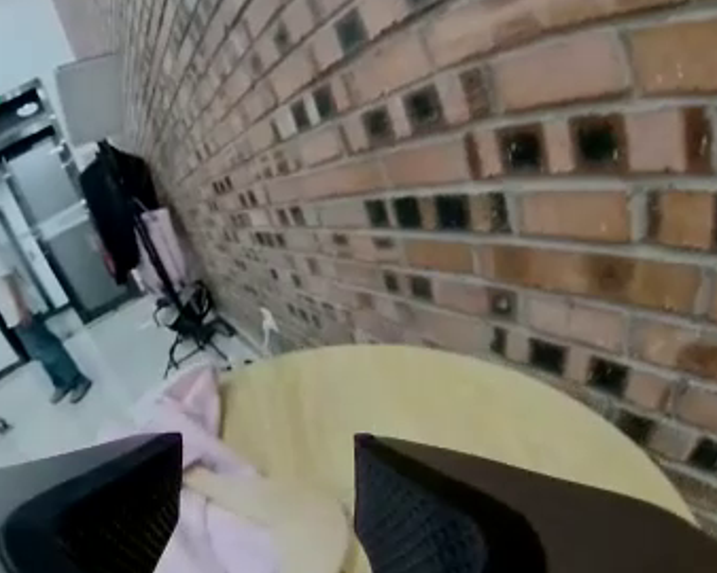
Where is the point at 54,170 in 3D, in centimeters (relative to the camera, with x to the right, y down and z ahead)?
(-388.4, -157.6, 276.0)

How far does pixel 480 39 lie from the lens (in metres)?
0.244

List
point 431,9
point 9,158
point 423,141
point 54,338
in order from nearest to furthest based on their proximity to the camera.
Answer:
1. point 431,9
2. point 423,141
3. point 54,338
4. point 9,158

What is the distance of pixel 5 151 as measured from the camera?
7.406 feet

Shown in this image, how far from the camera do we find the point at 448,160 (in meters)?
0.345

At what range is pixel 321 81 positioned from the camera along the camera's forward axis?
1.308ft

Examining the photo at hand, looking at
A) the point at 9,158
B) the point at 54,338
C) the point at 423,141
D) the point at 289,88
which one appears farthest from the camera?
the point at 9,158

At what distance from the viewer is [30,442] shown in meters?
1.458

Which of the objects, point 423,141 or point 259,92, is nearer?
point 423,141

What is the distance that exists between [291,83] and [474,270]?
378 millimetres

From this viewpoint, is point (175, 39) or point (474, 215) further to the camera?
point (175, 39)

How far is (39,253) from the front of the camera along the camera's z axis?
2887 mm

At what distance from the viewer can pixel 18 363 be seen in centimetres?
268.9

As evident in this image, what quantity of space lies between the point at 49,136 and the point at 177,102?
4.060m

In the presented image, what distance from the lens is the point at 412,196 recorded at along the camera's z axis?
410 millimetres

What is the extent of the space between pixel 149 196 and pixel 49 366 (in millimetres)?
1542

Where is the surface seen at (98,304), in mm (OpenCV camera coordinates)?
(-3718, 292, 3579)

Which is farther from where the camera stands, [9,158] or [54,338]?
[9,158]

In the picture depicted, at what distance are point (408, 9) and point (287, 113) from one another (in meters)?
0.282

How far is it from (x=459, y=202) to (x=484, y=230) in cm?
4.2

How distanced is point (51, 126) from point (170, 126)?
3874 mm

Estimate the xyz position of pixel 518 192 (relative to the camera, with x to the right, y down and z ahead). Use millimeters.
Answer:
(161, -90, 309)

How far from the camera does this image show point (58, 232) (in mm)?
2998
